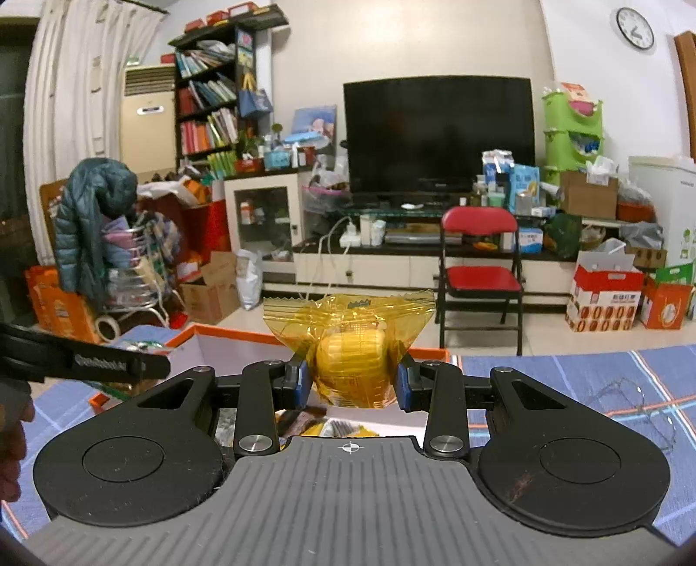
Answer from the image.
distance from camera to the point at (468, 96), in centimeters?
138
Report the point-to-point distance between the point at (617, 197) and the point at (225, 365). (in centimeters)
170
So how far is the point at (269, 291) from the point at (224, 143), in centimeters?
101
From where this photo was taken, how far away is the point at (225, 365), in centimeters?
34
